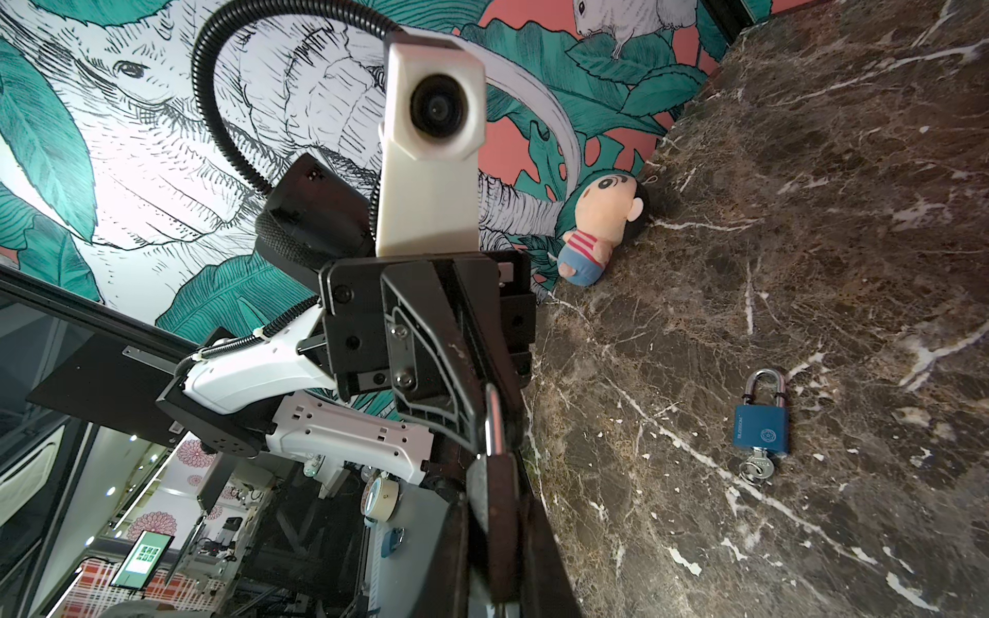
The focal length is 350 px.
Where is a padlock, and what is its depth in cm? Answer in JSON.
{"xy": [760, 423], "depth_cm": 29.4}
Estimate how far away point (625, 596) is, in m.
0.33
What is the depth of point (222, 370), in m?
0.34
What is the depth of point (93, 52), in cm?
47.0
